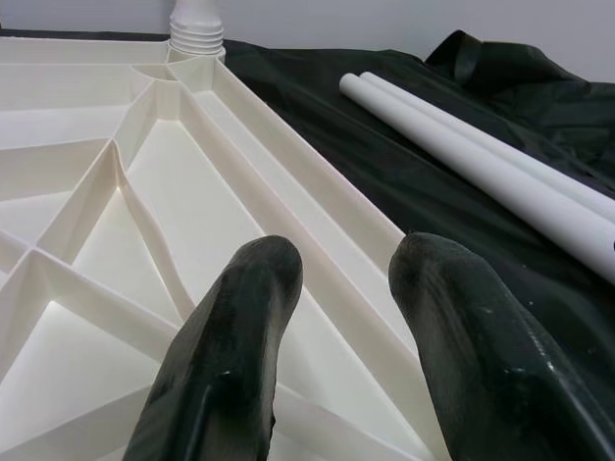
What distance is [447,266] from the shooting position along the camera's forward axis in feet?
0.23

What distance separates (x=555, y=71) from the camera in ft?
1.79

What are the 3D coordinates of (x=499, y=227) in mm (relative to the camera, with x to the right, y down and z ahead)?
(173, -3, 354)

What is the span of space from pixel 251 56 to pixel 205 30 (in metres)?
0.12

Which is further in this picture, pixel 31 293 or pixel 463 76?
pixel 463 76

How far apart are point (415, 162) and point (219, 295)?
36.9 cm

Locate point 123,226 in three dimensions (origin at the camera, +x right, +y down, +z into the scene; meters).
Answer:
(-0.104, -0.002, 0.225)

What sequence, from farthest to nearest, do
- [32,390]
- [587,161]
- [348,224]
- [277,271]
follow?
[587,161], [348,224], [32,390], [277,271]

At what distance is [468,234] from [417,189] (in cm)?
6.4

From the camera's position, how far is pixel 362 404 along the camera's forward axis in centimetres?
17.7

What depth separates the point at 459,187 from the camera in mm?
389

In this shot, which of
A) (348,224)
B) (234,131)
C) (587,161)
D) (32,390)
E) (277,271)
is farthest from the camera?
(587,161)

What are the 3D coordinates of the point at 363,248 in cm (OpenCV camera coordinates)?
(3.5, 1.1, 24.7)

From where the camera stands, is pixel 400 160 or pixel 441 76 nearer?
pixel 400 160

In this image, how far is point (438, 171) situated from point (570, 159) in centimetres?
21.4

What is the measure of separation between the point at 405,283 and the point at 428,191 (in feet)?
0.97

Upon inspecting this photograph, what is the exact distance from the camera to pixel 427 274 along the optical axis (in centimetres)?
7.6

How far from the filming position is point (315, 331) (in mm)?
204

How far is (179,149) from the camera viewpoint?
306 millimetres

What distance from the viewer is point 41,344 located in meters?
0.16

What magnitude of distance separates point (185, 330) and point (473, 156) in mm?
382

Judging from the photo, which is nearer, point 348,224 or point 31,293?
point 31,293

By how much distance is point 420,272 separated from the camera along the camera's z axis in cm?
8.0
